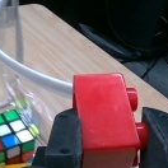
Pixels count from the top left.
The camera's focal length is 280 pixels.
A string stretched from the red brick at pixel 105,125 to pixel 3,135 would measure 9.5 inches.
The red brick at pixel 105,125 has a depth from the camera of 3.8 inches.
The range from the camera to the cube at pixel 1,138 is 12.1 inches.
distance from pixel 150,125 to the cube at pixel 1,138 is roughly 9.8 inches
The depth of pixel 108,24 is 71.0 inches.
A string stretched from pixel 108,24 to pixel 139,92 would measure 52.8 inches.
